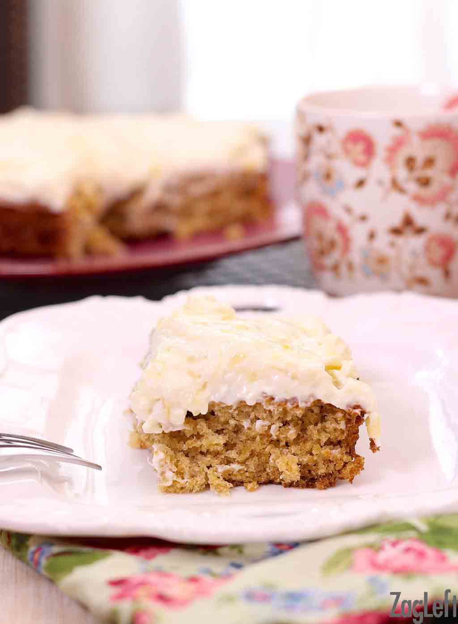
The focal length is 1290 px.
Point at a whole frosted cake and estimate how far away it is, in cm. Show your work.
Location: (250, 402)
Edge pixels: (135, 386), (377, 419)
Apparent span = √((377 - 135)² + (419 - 386)²) = 244 px
Physical span ≈ 7.2 cm
Depth = focal length · physical span / apparent span = 1290 · 7.2 / 244 = 38.1 cm
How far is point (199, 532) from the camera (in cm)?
33.2
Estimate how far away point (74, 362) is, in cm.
43.7
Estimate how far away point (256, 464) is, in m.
0.381
